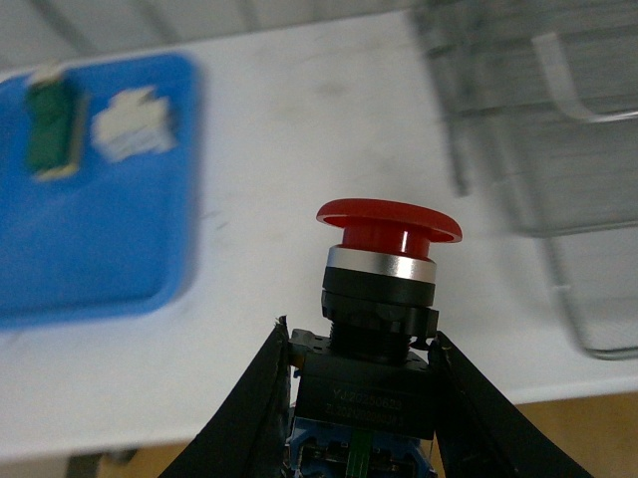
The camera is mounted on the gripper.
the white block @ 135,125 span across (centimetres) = 7.9
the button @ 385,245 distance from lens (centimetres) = 8.7
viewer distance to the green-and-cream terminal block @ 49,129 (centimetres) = 44.0
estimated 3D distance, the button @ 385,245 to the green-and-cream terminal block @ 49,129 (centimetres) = 49.0
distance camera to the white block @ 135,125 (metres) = 0.413
